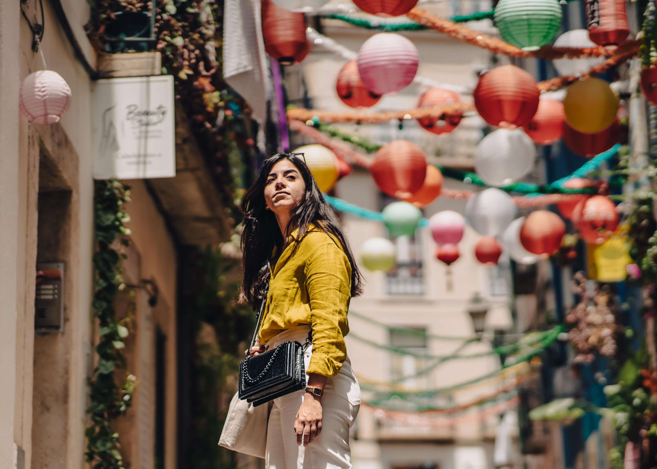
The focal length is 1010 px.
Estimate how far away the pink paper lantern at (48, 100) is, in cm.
482.4
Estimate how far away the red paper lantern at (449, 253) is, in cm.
1163.3
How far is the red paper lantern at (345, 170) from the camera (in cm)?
1081.2
